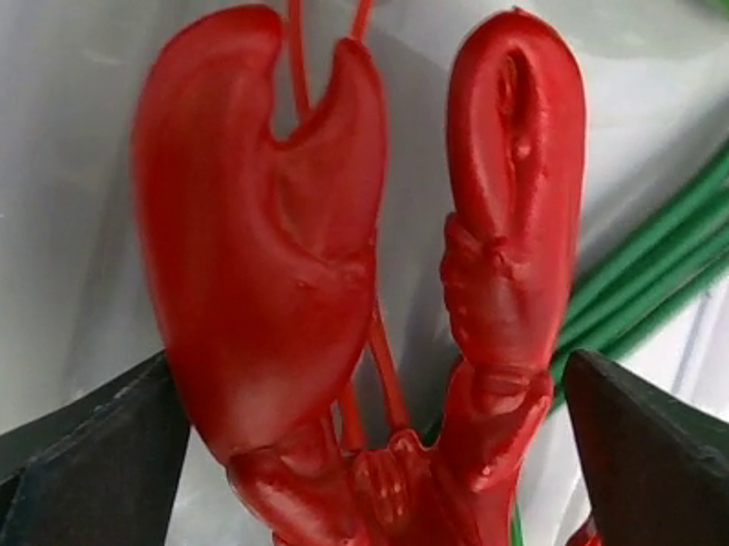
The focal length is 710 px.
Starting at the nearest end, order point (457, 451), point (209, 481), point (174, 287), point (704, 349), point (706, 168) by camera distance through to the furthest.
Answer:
point (174, 287), point (457, 451), point (209, 481), point (706, 168), point (704, 349)

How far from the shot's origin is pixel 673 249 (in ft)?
0.678

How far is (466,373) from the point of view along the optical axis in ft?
0.470

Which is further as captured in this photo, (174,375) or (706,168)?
(706,168)

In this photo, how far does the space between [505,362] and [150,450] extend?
6.7 centimetres

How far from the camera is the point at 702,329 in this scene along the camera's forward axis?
0.232 m

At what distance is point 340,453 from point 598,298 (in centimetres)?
10.1

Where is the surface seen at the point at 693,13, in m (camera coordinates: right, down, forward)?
(0.094, -0.074, 0.199)

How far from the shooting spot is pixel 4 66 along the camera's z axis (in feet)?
0.438

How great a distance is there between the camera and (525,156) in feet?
0.404

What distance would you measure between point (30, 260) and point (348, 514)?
7.9 cm

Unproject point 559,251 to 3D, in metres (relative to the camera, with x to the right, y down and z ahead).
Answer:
(0.036, -0.004, 0.131)

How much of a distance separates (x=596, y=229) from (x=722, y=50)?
0.222 ft

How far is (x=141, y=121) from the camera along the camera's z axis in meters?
0.112

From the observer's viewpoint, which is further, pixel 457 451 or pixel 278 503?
pixel 457 451

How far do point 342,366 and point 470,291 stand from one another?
29mm

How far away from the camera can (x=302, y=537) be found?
0.127 meters

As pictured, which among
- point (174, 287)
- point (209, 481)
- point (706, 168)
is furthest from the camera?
point (706, 168)

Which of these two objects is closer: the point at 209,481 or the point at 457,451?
the point at 457,451

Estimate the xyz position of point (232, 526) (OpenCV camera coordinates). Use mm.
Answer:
(-32, 62, 173)

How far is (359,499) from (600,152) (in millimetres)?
118

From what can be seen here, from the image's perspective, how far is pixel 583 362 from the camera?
144mm

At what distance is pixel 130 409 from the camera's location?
116 millimetres
